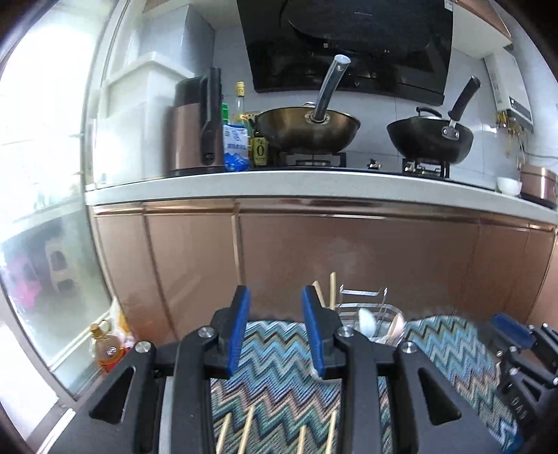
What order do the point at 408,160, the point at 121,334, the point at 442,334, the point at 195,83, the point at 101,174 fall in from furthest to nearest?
the point at 121,334 > the point at 408,160 > the point at 101,174 > the point at 195,83 > the point at 442,334

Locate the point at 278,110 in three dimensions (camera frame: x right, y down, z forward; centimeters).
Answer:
(0.7, -32.6, 49.6)

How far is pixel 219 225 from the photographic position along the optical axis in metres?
0.440

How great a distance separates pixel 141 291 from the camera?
56.1cm

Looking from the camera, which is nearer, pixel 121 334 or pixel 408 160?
pixel 408 160

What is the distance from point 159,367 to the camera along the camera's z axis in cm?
5.8

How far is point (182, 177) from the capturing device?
0.416 meters

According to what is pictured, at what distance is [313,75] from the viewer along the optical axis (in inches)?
28.35

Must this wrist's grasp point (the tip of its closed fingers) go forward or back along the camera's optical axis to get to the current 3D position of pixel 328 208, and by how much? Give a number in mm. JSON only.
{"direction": "forward", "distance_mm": 258}

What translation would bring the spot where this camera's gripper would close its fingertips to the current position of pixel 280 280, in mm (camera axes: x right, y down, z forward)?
(10, 64, 326)

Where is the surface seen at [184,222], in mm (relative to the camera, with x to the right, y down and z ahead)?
(-208, -29, 453)

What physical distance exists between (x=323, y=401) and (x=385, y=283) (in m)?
0.276

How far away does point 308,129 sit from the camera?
51.8cm

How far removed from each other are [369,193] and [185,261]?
43.3cm

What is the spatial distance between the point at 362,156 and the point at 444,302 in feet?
2.286

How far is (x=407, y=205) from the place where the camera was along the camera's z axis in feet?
1.168

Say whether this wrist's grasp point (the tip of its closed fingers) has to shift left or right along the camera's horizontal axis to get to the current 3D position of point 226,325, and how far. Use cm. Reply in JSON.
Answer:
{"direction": "left", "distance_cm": 2.0}

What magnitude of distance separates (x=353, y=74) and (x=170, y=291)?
1.060 meters

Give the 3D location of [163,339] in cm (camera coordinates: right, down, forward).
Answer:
(-40.2, 37.4, 62.4)

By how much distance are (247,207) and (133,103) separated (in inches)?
17.22

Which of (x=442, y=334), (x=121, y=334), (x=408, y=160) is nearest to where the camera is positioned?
(x=442, y=334)

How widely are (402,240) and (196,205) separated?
436mm

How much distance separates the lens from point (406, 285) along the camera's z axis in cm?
41.0

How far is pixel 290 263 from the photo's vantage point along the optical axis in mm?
439

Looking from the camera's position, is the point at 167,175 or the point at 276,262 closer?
the point at 276,262

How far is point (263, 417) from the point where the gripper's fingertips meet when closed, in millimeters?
279

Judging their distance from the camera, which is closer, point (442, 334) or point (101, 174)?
point (442, 334)
